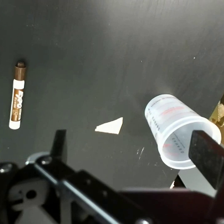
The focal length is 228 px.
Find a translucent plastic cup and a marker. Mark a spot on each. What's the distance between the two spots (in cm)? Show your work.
Translucent plastic cup: at (166, 121), depth ~ 35.3 cm
Marker: at (17, 96), depth ~ 38.3 cm
Difference across the image ~ 24.3 cm
Depth difference = 38.3 - 35.3 = 3.0 cm
Distance = sqrt(difference across the image**2 + depth difference**2) = sqrt(24.3**2 + 3.0**2) = 24.5 cm
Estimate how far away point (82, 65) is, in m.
0.379
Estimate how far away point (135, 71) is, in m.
0.393
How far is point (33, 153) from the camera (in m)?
0.460
